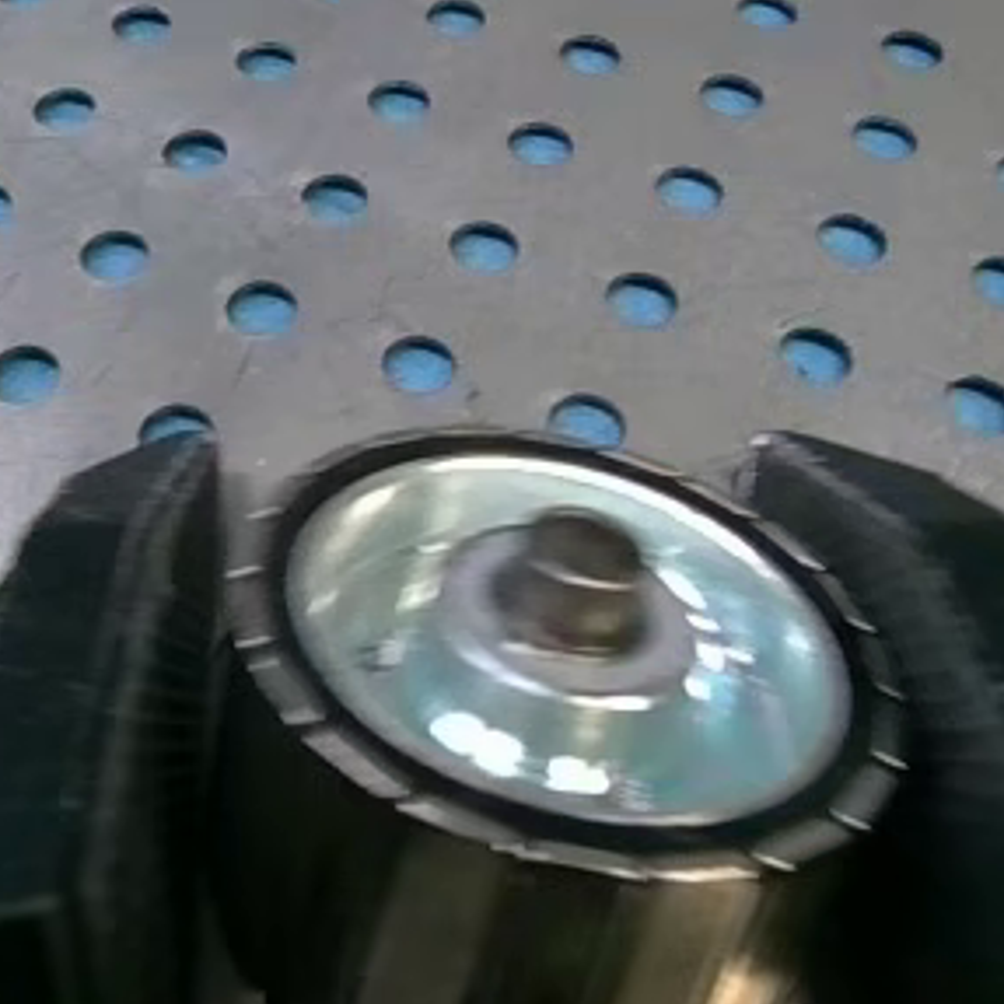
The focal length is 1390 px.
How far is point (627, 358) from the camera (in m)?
0.128
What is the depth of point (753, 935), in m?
0.068
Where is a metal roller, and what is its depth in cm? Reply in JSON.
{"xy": [561, 750], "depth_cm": 6.9}
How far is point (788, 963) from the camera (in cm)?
7.2
